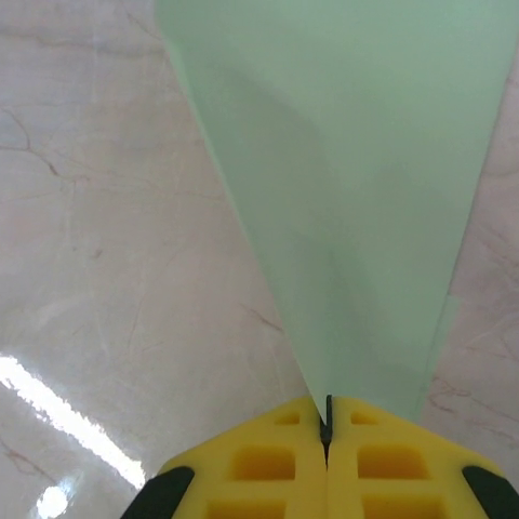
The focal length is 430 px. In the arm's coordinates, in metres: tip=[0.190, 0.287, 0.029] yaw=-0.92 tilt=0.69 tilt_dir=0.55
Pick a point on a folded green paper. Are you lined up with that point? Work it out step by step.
Folded green paper: pixel (347, 162)
Spot straight below the gripper: (321, 411)
Error right in the picture ≈ 0.009 m
Error up in the picture ≈ 0.069 m
Picture right, in the arm's axes = (cos(yaw), sin(yaw)) = (cos(-0.92), sin(-0.92)) = (0.606, -0.796)
Picture up, in the arm's axes = (-sin(yaw), cos(yaw)) = (0.796, 0.606)
Move = error right * picture right + error up * picture up = 0.009 * (0.606, -0.796) + 0.069 * (0.796, 0.606) = (0.060, 0.035) m
New position = tip + move = (0.190, 0.287) + (0.060, 0.035) = (0.250, 0.322) m
Length of the move = sqrt(0.060^2 + 0.035^2) = 0.069 m
Lined up (within 0.02 m)? 0.069 >= 0.02, so no
